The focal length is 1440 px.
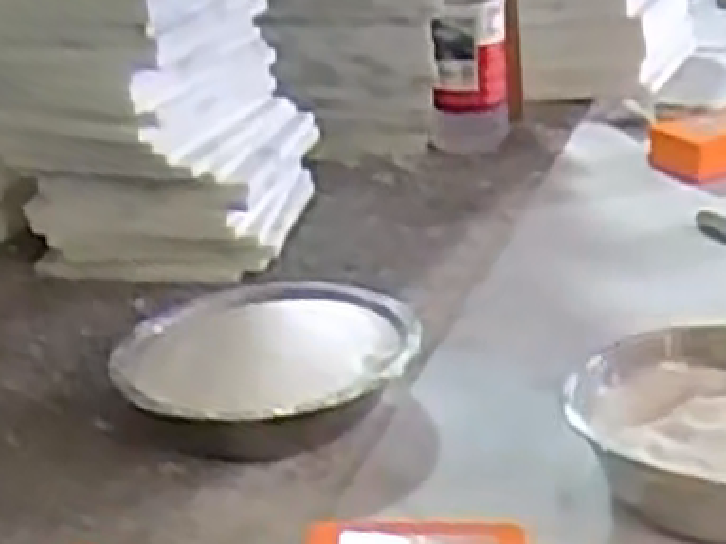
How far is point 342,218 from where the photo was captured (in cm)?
107.4

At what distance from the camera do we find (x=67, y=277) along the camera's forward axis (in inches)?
39.38

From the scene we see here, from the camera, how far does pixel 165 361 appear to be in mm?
760

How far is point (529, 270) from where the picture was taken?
94.3cm

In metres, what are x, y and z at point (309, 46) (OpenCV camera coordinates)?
(-0.043, -0.182, 1.166)

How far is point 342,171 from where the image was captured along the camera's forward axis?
1.157 metres

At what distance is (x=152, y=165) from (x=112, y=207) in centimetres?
5.9

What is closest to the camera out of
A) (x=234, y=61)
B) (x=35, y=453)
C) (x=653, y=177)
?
(x=35, y=453)

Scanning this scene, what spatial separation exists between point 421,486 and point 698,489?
0.445ft

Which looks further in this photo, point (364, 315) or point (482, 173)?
point (482, 173)

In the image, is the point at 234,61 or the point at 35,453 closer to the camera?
the point at 35,453

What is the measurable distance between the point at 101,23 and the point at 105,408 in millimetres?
253

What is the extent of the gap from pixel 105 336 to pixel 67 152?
138 millimetres

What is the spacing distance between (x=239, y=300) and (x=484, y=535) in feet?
0.942

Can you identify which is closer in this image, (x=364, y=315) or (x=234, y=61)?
(x=364, y=315)

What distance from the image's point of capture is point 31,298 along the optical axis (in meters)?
0.968

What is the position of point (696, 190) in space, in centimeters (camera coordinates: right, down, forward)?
(23.3, -5.7, 103.5)

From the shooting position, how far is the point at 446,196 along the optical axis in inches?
43.90

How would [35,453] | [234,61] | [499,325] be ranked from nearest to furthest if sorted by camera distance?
[35,453], [499,325], [234,61]

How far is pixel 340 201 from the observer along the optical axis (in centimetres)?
111.2

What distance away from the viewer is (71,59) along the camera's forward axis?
0.930 metres

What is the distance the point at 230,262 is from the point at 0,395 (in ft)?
0.650

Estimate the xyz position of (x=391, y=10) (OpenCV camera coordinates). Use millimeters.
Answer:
(21, -203, 1132)
